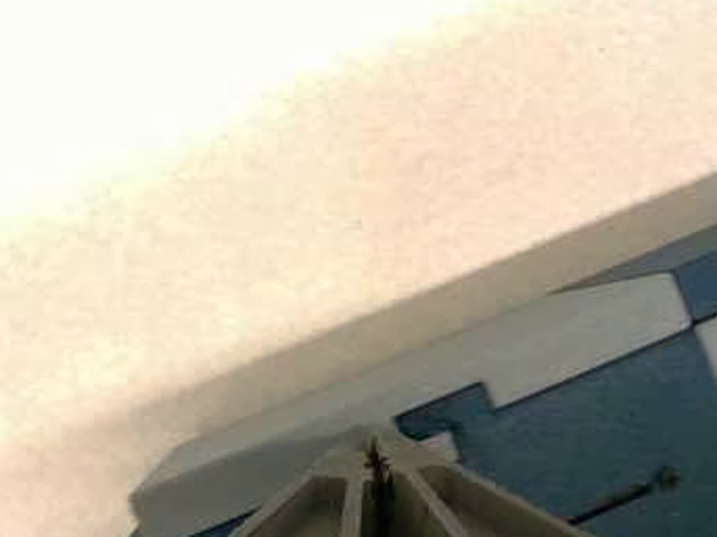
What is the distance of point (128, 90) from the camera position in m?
0.23

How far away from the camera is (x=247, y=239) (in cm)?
23.1

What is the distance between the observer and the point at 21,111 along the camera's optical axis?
22.8cm

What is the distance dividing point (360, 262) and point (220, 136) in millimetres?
48

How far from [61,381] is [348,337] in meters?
0.07

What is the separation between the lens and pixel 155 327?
22.8 cm

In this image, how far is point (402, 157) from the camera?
0.24 metres

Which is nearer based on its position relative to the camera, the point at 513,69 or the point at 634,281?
the point at 634,281

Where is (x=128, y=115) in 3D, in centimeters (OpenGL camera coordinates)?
(-5.9, 3.9, -23.1)

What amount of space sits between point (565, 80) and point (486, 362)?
0.12 metres

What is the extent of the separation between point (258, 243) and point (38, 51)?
0.244 feet

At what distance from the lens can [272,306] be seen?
231 mm

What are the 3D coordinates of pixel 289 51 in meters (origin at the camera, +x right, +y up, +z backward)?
(-0.018, 0.056, -0.236)

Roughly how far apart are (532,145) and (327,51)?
58 millimetres

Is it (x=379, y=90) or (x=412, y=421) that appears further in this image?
(x=379, y=90)

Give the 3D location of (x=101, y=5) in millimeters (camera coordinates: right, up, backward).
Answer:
(-66, 67, -232)

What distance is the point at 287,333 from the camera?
231mm

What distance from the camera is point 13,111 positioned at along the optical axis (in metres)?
0.23

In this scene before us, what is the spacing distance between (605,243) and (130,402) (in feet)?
0.42

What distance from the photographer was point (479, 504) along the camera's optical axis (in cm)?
10.7
